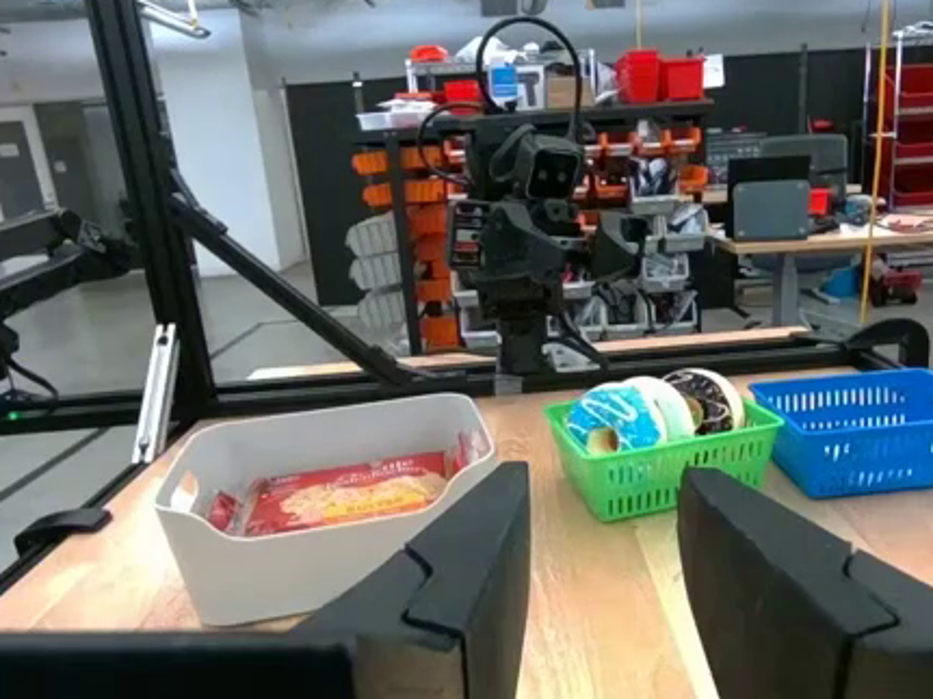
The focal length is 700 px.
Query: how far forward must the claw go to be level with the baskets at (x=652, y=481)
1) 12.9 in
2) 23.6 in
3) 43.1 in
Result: 1)
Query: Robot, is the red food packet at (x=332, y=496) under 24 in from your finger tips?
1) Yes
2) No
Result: 1)
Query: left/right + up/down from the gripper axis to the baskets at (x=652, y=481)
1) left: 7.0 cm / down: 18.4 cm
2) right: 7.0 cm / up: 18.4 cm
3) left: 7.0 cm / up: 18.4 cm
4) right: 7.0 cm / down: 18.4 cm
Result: 4)
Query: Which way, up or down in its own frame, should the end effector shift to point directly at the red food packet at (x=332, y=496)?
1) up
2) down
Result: 2)
